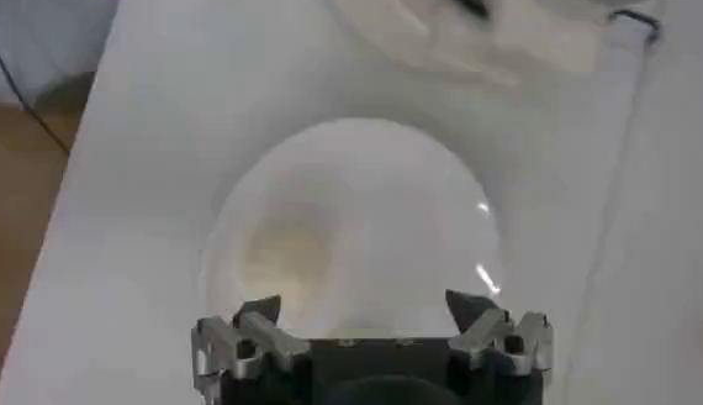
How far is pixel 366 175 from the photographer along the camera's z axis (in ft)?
1.31

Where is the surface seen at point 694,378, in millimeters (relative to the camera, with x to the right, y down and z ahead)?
(482, 246, 562)

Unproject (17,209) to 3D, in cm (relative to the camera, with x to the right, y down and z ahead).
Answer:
(-74.8, 1.5, 88.1)

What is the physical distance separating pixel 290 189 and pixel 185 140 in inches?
4.01

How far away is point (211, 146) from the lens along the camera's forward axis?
0.36 m

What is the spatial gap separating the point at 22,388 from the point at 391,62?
437 millimetres

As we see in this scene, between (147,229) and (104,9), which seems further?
(104,9)

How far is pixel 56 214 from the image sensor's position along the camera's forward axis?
0.32 meters

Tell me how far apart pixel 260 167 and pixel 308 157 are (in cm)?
4.6

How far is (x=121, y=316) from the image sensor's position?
13.38 inches

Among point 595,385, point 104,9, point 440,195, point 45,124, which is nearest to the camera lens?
point 440,195

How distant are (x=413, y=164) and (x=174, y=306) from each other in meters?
0.26

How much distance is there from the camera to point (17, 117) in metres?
0.86

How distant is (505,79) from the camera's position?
0.46 m

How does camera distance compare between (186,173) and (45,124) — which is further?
(45,124)

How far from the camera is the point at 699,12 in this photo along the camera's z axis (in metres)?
0.55

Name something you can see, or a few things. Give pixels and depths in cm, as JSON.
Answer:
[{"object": "plate", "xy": [357, 183], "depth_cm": 39.7}]

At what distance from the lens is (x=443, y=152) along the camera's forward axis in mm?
411
